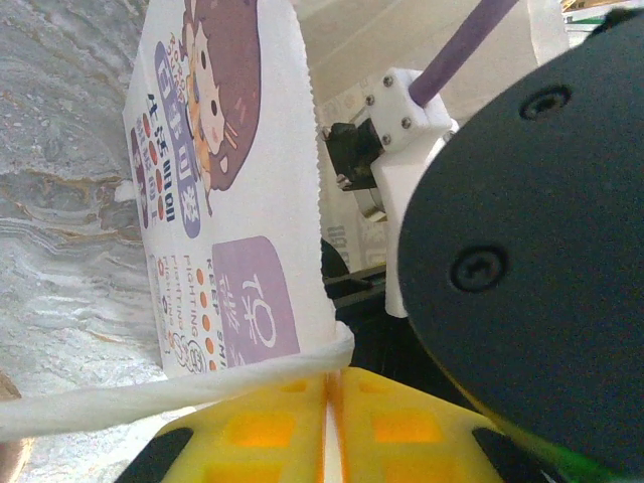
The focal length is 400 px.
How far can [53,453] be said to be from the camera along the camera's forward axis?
10.76 inches

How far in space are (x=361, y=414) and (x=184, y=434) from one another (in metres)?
0.029

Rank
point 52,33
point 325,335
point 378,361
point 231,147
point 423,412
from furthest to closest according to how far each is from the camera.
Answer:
point 52,33, point 378,361, point 231,147, point 325,335, point 423,412

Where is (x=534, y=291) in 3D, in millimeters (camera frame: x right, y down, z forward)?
(23, 5, 43)

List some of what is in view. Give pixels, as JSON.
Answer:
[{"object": "white paper strip", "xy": [150, 394]}]

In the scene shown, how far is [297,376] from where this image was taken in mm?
80

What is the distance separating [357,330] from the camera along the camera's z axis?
0.440ft

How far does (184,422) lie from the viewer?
2.58 inches

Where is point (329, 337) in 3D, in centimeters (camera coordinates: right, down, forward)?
(0.1, 2.2, 9.0)

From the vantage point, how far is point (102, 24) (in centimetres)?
30.7

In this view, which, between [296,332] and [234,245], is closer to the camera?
[296,332]

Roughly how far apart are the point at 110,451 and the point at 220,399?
29.1cm

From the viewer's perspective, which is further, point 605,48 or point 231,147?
point 231,147

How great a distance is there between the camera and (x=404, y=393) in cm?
7.5

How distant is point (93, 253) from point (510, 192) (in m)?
0.316

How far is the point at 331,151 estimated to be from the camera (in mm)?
159

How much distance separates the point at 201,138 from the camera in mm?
146

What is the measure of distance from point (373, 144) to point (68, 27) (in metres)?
0.289
